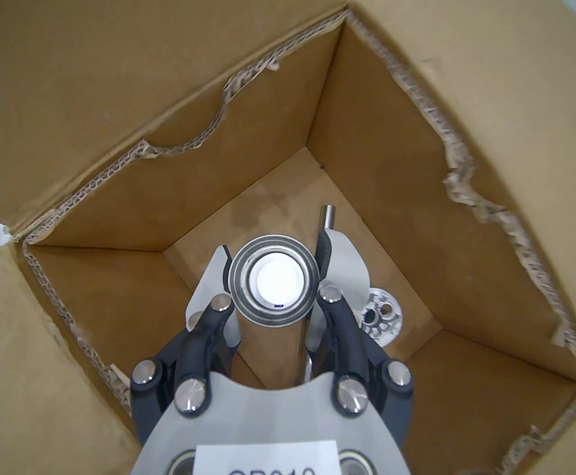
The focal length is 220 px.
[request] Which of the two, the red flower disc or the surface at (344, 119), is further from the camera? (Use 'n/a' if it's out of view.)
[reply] n/a
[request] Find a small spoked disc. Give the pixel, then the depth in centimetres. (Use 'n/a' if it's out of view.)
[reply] (381, 315), 21.2 cm
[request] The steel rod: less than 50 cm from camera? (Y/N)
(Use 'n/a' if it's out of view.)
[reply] Y
